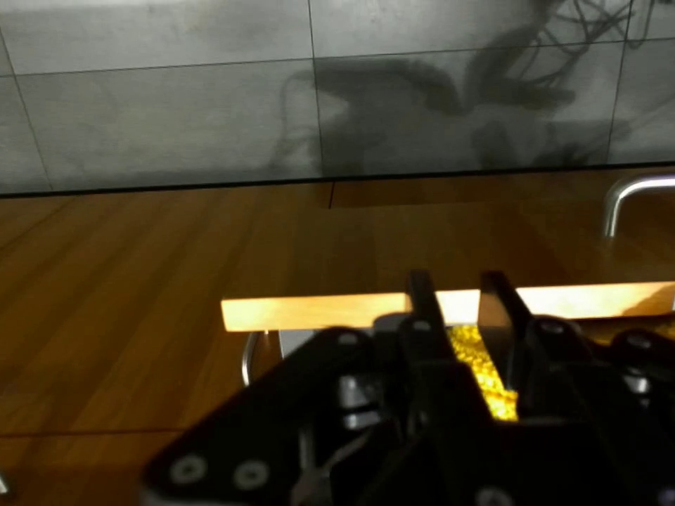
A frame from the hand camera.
Can you tell how far point column 349, row 135 is from the camera in centimetres?
The estimated depth of point column 349, row 135 from the camera is 119.7 centimeters.

Point column 56, row 150 from point column 614, row 126, distance in centimetres?
The direct distance between point column 56, row 150 and point column 614, row 126 works out to 128.2 centimeters.

In this photo, does point column 344, row 346 lie less than 7.9 centimeters from the point the shot was taken from?
no

Give me the depth of point column 447, row 318. (in centimetres)
From the lens, point column 447, row 318 is about 24.6 centimeters away.

Can you tell how much farther the camera is from point column 304, row 163 than from point column 614, row 126 in centimetres?
The depth gap between point column 614, row 126 and the farther point column 304, row 163 is 17.3 centimeters.

